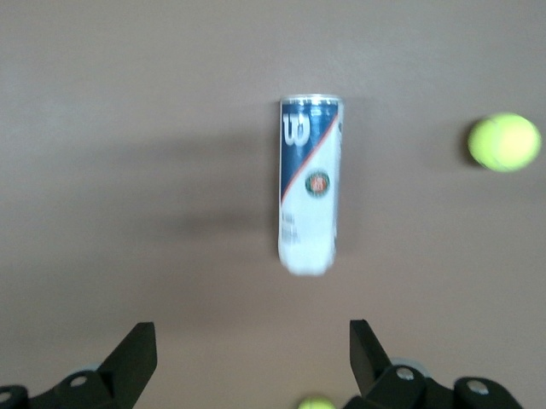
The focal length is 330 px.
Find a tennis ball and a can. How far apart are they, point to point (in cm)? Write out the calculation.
Tennis ball: pixel (503, 141), depth ≈ 36.7 cm
Can: pixel (311, 117), depth ≈ 35.3 cm
Difference across the image ≈ 21.9 cm
Depth difference = 36.7 - 35.3 = 1.4 cm
Total distance = sqrt(difference across the image^2 + depth difference^2) = sqrt(21.9^2 + 1.4^2) = 21.9 cm
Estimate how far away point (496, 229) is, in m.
0.45
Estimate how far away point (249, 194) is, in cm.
44.8
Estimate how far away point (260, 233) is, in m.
0.46
